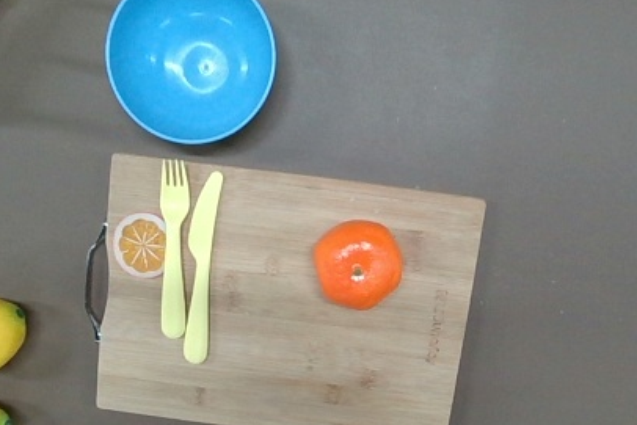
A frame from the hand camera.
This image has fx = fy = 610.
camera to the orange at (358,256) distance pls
Roughly 48.0 cm.
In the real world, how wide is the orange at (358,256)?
Roughly 6.8 cm.
